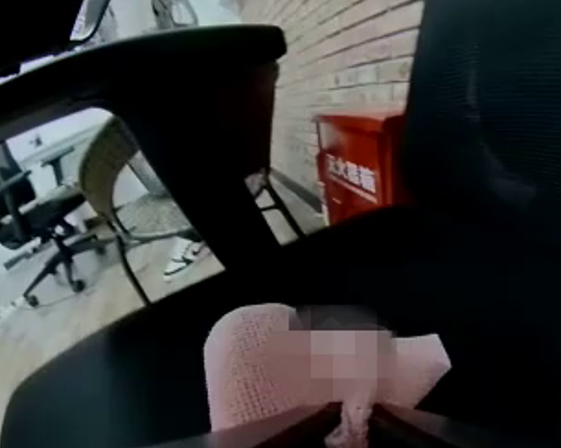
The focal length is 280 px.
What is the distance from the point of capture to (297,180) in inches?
73.43

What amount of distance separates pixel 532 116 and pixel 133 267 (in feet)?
5.513

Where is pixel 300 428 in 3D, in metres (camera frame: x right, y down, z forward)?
(0.004, 0.066, 0.076)

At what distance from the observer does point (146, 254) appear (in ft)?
5.189

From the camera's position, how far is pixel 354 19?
2.369 ft

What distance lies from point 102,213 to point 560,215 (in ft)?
2.473

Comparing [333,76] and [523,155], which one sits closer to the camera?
[523,155]

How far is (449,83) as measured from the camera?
20.8 cm

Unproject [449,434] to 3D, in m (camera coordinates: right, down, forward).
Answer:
(0.046, 0.061, 0.056)

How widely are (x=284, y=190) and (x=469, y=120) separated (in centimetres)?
189.1

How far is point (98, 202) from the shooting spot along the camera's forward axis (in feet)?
1.851

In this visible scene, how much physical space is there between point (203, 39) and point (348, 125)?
0.405 metres

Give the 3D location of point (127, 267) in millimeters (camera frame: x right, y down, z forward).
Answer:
(-448, 114, 792)

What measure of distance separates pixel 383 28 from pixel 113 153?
67.4cm

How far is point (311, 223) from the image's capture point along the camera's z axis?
152.0 centimetres

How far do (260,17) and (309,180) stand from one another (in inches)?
42.93

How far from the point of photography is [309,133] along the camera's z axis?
136.2 centimetres

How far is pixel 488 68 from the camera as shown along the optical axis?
175 mm

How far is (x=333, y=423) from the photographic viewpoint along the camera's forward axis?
0.282 feet

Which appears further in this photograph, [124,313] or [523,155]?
[124,313]
